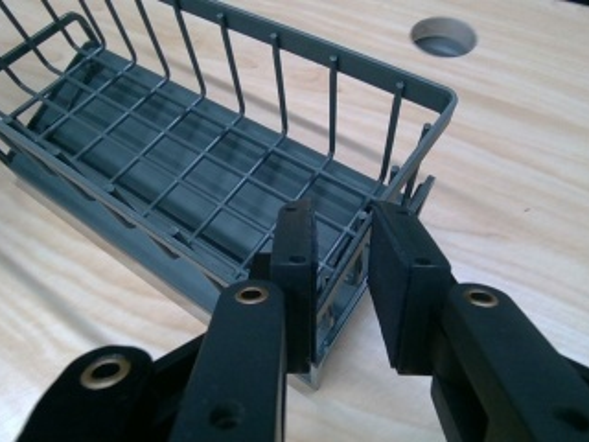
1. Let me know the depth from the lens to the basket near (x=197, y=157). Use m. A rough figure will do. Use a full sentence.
Measured from the camera, the basket near (x=197, y=157) is 0.24 m away.
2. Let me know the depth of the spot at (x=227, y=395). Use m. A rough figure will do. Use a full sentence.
Measured from the camera, the spot at (x=227, y=395) is 0.05 m away.
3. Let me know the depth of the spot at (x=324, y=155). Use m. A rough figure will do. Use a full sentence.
Measured from the camera, the spot at (x=324, y=155) is 0.23 m away.
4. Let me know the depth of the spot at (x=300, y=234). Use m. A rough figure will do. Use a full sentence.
Measured from the camera, the spot at (x=300, y=234) is 0.09 m away.
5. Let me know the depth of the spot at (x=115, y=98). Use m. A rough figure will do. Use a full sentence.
Measured from the camera, the spot at (x=115, y=98) is 0.26 m away.
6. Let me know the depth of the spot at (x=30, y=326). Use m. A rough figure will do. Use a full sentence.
Measured from the camera, the spot at (x=30, y=326) is 0.21 m away.
